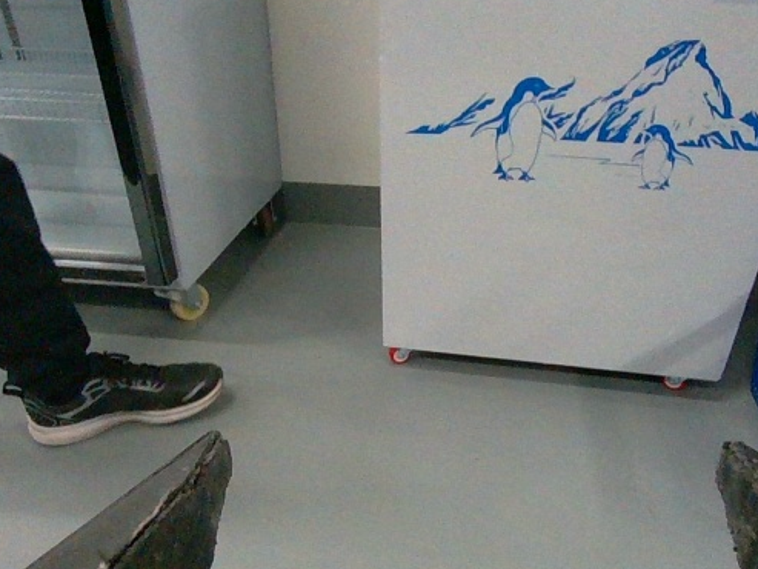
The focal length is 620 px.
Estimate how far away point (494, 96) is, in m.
0.76
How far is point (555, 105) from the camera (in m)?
0.75
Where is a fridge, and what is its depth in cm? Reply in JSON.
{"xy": [597, 113], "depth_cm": 74.5}
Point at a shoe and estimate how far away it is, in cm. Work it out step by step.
Pixel: (122, 391)
Edge pixels: (107, 352), (121, 423)
Span in pixels = sqrt((121 - 107)^2 + (423 - 352)^2) = 72 px
True span ≈ 11.3 cm
Distance = focal length * true span / span in pixels = 620 * 11.3 / 72 = 97.3 cm
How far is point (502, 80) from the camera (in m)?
0.75
